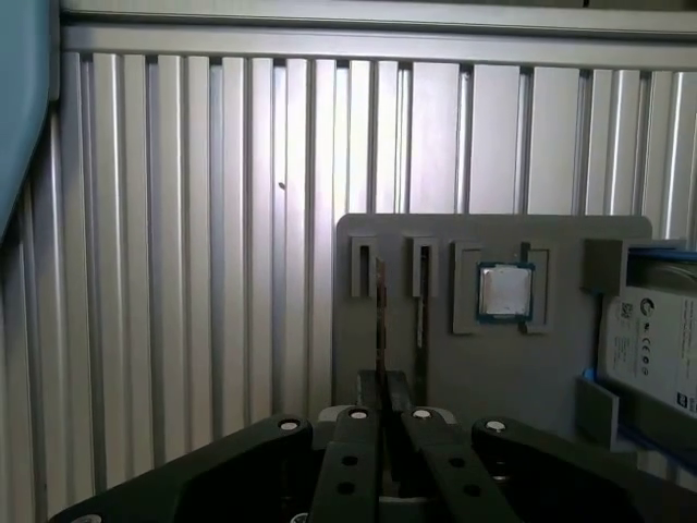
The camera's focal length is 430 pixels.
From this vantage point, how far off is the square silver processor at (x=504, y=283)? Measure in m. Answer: 0.264
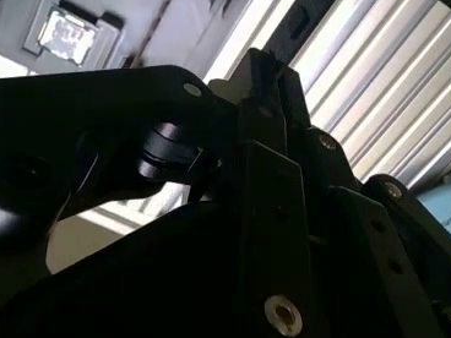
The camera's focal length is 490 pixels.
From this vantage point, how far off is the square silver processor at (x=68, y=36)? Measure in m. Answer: 0.359
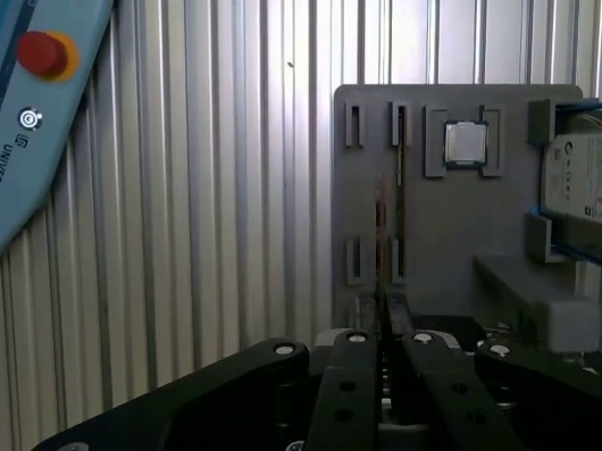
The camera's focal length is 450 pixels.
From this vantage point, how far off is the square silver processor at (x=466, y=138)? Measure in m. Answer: 0.356
